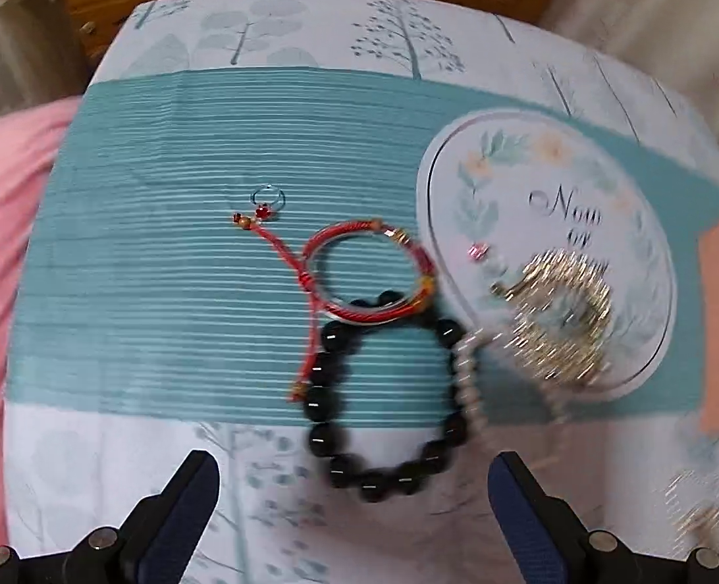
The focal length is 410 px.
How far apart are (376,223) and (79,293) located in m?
0.16

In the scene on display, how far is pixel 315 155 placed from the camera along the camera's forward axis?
0.22 meters

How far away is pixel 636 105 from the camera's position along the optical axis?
312 millimetres

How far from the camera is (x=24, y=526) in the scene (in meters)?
0.13

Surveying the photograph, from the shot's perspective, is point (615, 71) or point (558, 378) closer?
point (558, 378)

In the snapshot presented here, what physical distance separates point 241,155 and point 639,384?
272 millimetres

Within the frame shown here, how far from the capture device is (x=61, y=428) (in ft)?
0.49

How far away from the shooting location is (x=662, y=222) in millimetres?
254

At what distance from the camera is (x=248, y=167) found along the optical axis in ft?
0.70

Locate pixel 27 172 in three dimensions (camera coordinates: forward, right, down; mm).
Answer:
(332, -371, -154)

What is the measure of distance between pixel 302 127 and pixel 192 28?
6.21 inches

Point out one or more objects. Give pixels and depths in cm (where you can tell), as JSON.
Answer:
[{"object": "black bead bracelet", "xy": [384, 404]}, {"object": "small ring", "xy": [266, 199]}, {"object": "round floral card", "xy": [541, 247], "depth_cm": 22.2}, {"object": "red cord bracelet", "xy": [365, 276]}]

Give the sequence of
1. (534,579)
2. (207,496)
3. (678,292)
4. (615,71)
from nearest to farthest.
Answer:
(534,579)
(207,496)
(678,292)
(615,71)

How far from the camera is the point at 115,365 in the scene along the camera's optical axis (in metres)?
0.17

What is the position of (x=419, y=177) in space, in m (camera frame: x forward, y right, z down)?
(0.225, 0.034, -0.066)

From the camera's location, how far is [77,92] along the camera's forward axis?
0.91 m

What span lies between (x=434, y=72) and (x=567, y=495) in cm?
28.7
